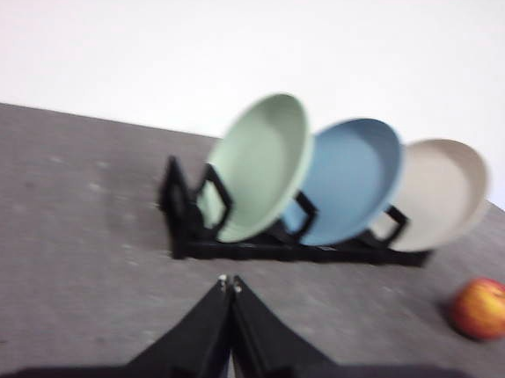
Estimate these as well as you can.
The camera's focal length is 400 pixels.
Query: Down or up: in the picture, where is the green plate near x=263, y=163 compared with the rack near x=294, y=249?
Result: Up.
Query: Does the gripper overshoot the rack near x=294, y=249 with its fingertips when it advances 19 centimeters in its pointing direction? Answer yes or no.
Result: No.
Query: Would the gripper's fingertips be past the green plate near x=263, y=163 after a 80 centimeters push forward? Answer yes or no.
Result: Yes.
